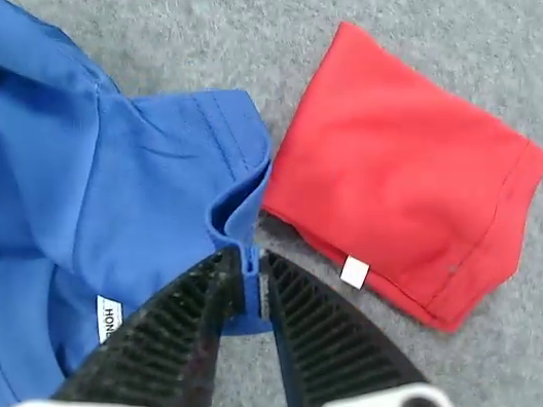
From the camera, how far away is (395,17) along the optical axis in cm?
32.2

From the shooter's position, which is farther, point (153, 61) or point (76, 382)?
point (153, 61)

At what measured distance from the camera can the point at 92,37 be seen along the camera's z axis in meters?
0.260

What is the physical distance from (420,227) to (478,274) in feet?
0.147

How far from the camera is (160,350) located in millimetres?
94

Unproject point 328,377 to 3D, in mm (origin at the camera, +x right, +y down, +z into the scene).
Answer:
(11, 33, 88)

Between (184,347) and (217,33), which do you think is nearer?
(184,347)

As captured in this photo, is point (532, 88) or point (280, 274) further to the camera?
point (532, 88)

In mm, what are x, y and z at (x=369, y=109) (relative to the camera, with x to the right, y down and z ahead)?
(59, -57, 280)

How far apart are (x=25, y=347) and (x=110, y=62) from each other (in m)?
0.153

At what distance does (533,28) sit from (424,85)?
138 mm

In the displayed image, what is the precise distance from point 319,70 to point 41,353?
0.697ft

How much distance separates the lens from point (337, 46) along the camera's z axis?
11.46 inches

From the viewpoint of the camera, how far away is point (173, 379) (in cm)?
8.7

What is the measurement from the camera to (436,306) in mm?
279

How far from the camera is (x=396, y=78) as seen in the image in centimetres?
29.4

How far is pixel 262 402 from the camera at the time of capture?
10.27 inches
